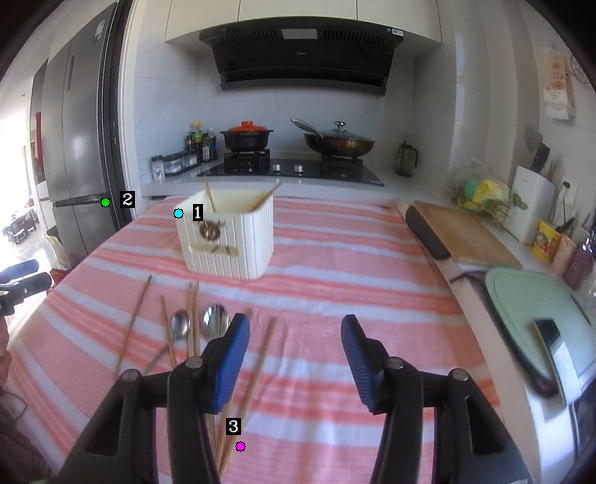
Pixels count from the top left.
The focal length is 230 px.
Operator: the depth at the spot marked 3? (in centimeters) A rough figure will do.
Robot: about 17 centimetres
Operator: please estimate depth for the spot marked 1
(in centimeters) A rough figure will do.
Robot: about 34 centimetres
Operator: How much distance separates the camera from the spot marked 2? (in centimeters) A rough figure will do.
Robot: about 78 centimetres
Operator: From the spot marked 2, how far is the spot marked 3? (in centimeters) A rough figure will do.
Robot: about 112 centimetres
